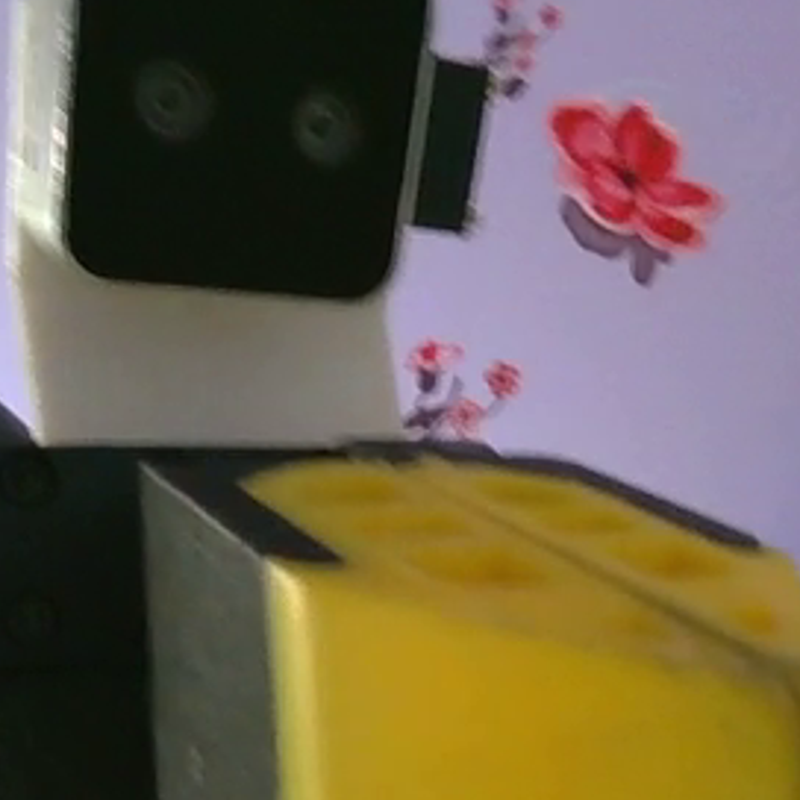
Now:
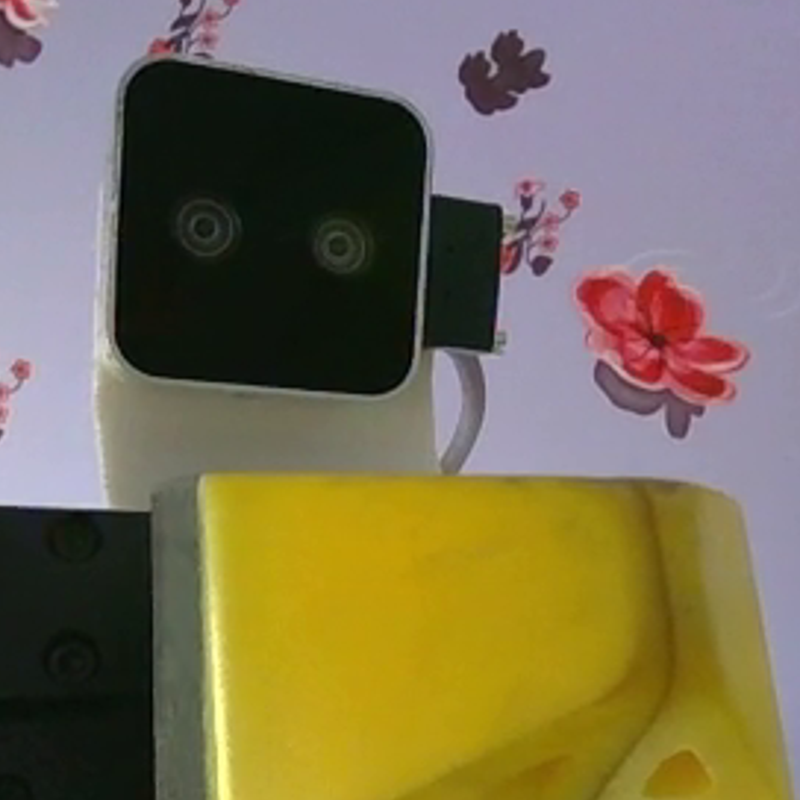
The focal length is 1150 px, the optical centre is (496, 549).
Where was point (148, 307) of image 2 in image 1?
moved
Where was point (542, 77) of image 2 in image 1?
out of view
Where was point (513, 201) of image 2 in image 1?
[488, 15]
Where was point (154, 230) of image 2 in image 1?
moved
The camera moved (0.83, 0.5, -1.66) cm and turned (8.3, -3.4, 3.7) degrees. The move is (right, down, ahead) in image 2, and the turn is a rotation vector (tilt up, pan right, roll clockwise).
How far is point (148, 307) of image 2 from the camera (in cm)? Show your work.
In image 1: it moved, so can't triangulate
Depth by eye ≈ 14.7 cm
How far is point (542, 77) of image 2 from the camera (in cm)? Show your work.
In image 1: out of view, so can't triangulate
Depth by eye ≈ 71.8 cm
